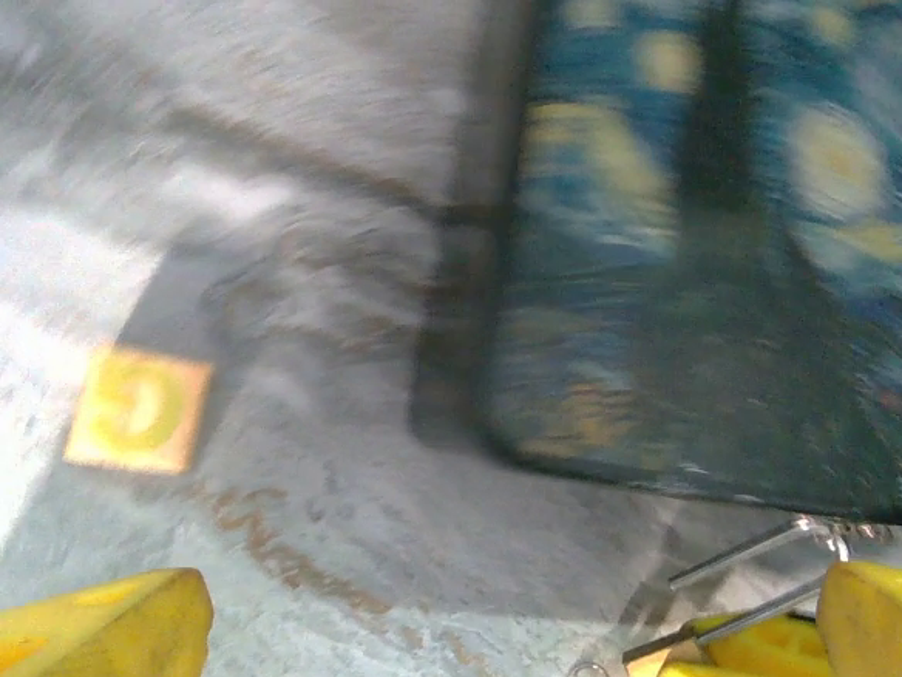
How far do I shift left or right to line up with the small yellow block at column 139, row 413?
Approximately 3.9 inches to the left.
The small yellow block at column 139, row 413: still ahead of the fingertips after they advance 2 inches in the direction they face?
yes
